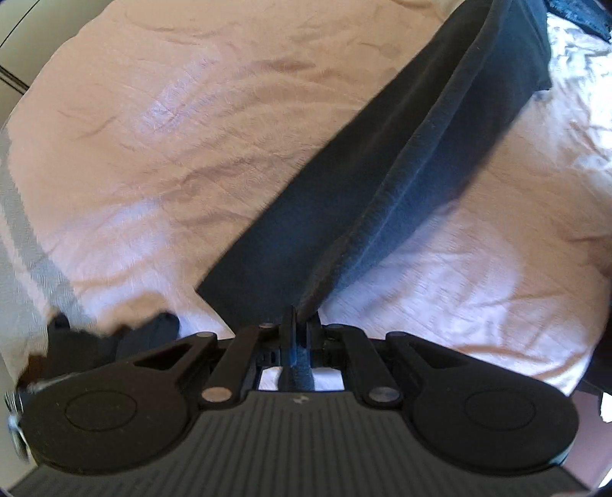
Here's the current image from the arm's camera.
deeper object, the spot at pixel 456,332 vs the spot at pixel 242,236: The spot at pixel 242,236
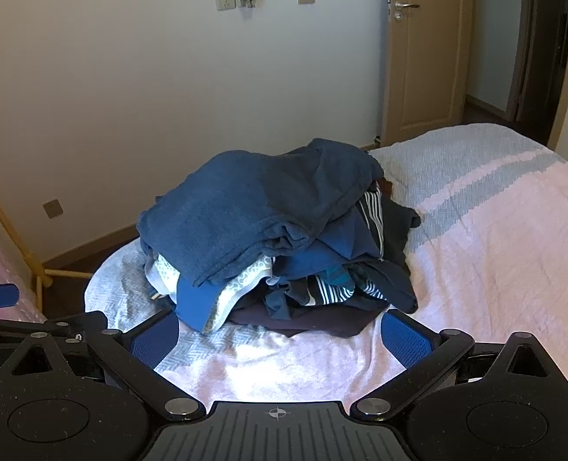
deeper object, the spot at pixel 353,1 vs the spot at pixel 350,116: The spot at pixel 350,116
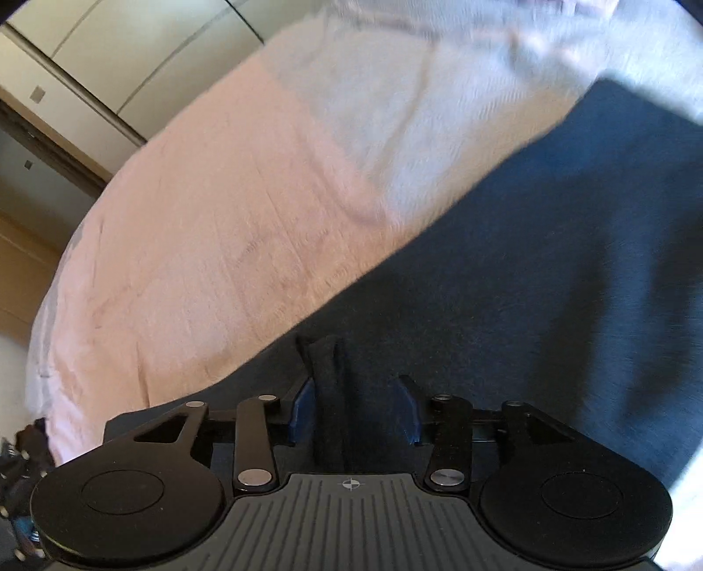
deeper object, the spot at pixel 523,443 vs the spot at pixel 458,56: The spot at pixel 458,56
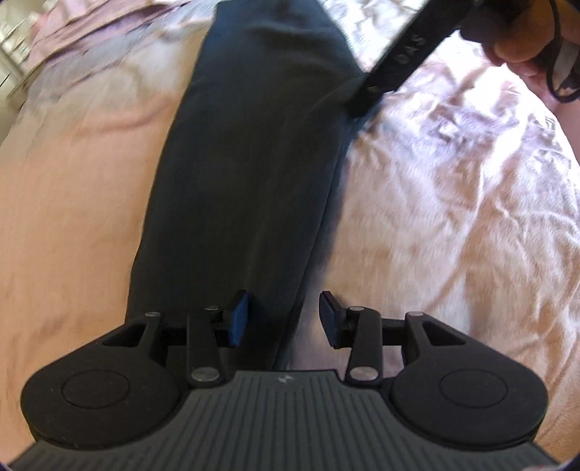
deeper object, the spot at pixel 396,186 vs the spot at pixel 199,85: The spot at pixel 199,85
